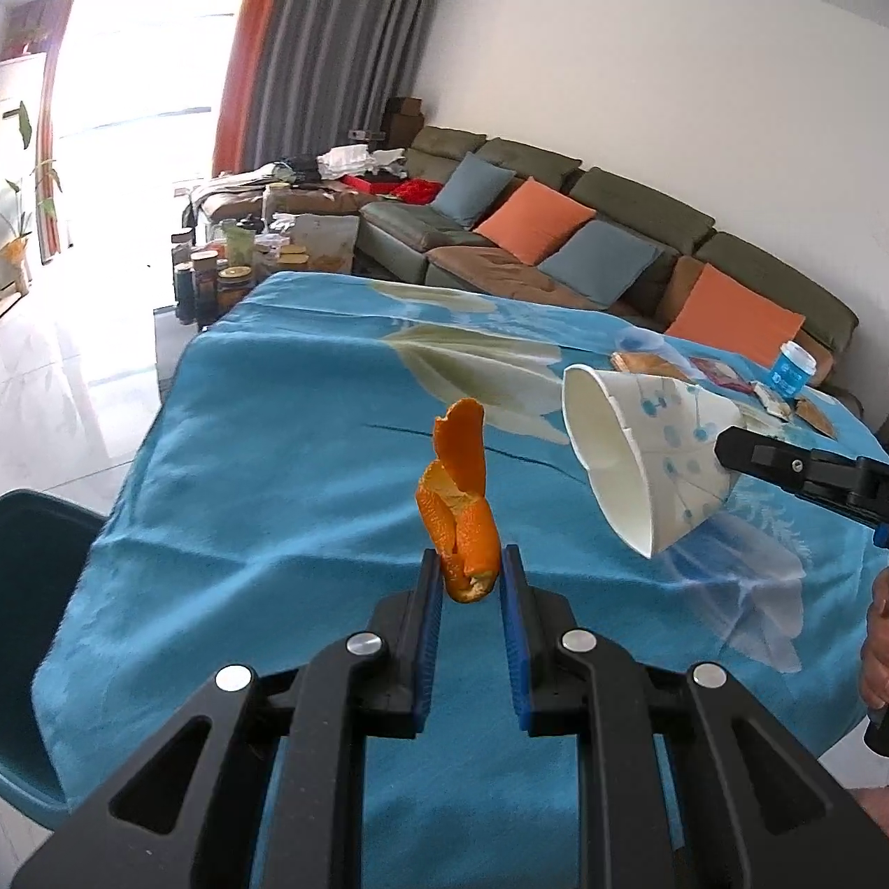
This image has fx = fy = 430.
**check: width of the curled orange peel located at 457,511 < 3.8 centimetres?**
Yes.

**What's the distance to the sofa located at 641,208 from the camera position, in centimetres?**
154.7 centimetres.

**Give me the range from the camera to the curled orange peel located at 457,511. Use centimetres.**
14.2 centimetres.

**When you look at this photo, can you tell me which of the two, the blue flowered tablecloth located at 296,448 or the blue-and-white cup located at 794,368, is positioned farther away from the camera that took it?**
The blue-and-white cup.

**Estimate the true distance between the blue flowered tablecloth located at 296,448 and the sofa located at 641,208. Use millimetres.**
1885 millimetres.

